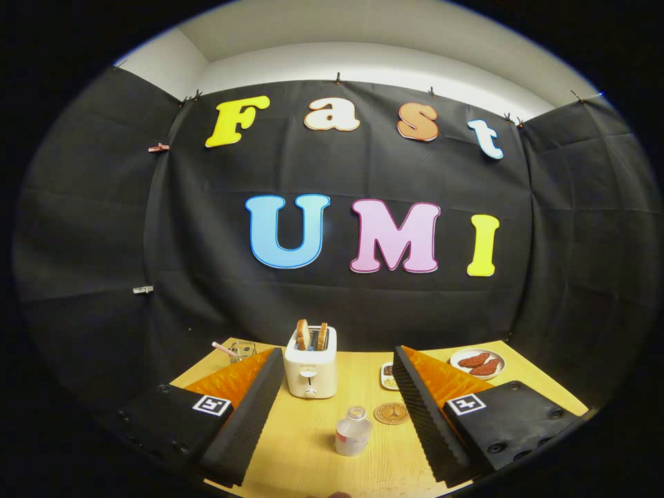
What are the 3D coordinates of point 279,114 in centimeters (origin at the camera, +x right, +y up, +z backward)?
(-23.8, 67.5, -80.5)

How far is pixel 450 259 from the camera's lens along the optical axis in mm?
822

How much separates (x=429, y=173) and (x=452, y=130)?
0.35 meters

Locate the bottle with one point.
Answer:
(353, 432)

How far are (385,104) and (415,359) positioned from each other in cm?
112.3

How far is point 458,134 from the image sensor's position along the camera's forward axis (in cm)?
83.4

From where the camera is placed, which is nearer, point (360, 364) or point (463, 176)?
point (360, 364)

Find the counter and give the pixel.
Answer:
(310, 449)

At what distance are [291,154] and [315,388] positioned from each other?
2.909 feet

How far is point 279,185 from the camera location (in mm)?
804

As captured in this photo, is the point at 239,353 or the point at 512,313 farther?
the point at 512,313

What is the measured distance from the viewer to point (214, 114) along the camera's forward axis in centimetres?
79.2

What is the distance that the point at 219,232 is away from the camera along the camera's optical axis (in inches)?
31.23

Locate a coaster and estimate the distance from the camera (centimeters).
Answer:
(392, 413), 38.2 centimeters

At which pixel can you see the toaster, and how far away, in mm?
(310,370), 435 mm

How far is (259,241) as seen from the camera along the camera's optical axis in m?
0.80

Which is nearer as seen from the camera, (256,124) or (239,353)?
(239,353)

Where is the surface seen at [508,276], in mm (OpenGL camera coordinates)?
(843, -141, -836)

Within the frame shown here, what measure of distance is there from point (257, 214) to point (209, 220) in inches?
8.05

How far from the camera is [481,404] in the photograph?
0.170 feet

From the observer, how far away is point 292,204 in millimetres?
804
